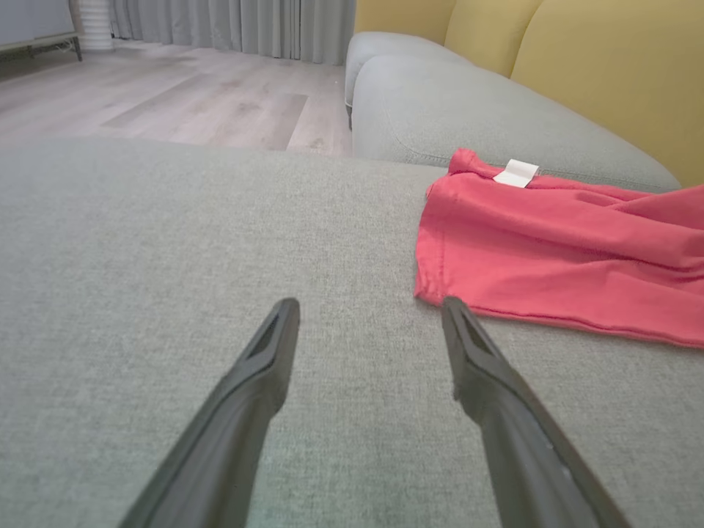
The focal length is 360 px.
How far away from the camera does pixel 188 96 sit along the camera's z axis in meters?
1.864

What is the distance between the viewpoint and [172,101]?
1.770 meters

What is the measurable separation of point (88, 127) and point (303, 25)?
7.652 feet

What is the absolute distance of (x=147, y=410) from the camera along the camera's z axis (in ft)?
0.438

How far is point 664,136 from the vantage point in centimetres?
70.2

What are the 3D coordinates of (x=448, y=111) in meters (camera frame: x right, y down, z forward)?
(0.179, -0.283, 0.666)

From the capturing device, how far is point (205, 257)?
0.205 m

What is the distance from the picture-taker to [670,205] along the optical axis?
26.3cm

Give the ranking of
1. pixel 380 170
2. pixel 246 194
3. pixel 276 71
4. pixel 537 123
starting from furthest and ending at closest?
pixel 276 71
pixel 537 123
pixel 380 170
pixel 246 194

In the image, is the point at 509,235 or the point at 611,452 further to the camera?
the point at 509,235

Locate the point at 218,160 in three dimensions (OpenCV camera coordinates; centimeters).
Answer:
(-12.0, -9.3, 33.1)

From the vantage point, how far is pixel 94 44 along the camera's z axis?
2.477m

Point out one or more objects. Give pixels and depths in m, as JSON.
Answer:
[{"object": "garment", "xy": [595, 249], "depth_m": 0.221}]

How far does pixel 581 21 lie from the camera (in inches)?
40.32

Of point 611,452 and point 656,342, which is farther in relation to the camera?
point 656,342

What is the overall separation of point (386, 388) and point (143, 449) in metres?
0.092

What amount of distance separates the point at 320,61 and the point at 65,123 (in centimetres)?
236.9
